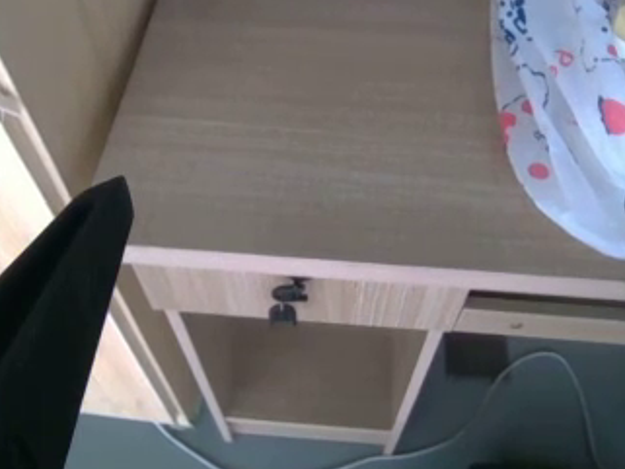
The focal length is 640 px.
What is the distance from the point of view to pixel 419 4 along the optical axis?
0.649 metres

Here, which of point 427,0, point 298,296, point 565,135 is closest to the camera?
point 565,135

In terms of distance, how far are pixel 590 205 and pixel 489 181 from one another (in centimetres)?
8.8

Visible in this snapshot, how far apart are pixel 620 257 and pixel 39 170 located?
427 mm

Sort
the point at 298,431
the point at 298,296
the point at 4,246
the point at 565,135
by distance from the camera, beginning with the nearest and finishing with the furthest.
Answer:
the point at 565,135
the point at 298,296
the point at 4,246
the point at 298,431

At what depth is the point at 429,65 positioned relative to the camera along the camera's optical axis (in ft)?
1.972

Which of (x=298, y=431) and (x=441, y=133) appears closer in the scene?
(x=441, y=133)

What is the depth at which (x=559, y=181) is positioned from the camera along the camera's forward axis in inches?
18.47

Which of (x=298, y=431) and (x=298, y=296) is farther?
(x=298, y=431)

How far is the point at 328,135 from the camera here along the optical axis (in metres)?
0.549

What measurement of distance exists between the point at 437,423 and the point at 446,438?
2.9cm

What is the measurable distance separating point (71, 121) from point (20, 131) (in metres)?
0.063

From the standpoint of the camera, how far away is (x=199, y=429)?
1.096m

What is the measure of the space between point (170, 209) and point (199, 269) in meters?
0.058

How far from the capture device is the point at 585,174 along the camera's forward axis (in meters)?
0.469

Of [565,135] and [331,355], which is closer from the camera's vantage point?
[565,135]

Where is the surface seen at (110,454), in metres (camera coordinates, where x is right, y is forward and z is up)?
(-0.332, 1.069, -0.358)

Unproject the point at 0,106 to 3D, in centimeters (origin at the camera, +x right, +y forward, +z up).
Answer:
(-20.7, 43.0, 8.5)

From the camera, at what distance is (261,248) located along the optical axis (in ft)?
1.596

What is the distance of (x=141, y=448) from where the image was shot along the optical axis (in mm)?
1077

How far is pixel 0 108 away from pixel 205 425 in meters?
0.783

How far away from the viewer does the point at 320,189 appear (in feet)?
1.699

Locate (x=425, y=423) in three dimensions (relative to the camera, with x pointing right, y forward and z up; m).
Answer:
(0.186, 1.109, -0.319)
